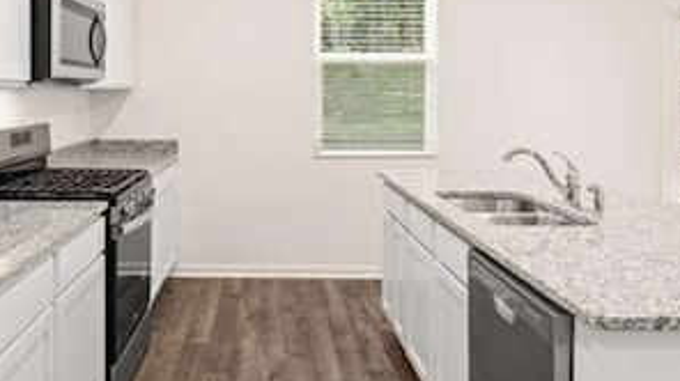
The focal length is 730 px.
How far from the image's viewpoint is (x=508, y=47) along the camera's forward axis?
5169 millimetres

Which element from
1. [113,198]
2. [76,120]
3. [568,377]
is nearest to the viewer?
[568,377]

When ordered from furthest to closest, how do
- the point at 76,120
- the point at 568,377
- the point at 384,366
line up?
the point at 76,120, the point at 384,366, the point at 568,377

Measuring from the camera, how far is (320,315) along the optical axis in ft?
14.1

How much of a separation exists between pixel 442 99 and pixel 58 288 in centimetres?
350

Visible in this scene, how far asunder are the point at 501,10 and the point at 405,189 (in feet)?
7.93

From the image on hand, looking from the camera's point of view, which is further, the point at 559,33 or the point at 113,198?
the point at 559,33

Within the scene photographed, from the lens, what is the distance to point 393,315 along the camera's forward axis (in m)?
3.68

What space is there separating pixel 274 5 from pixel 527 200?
100 inches

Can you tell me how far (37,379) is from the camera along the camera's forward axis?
200cm

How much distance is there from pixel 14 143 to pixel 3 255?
1.49 m

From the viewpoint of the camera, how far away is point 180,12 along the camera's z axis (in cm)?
486

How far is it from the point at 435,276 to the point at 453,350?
308mm

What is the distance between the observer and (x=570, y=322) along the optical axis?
5.38 feet

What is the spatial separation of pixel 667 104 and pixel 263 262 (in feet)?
9.92

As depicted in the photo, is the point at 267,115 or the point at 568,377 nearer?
the point at 568,377

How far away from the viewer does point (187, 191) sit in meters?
5.03

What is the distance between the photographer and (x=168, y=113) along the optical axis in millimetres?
4949

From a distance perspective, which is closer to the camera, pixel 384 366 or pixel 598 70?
pixel 384 366

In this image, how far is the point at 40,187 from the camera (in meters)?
2.88

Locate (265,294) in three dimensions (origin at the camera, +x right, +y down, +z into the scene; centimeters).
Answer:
(-49, 65, 469)

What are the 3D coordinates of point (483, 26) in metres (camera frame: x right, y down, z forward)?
(0.99, -1.16, 5.13)

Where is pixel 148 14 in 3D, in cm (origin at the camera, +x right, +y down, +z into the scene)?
(-134, -122, 484)
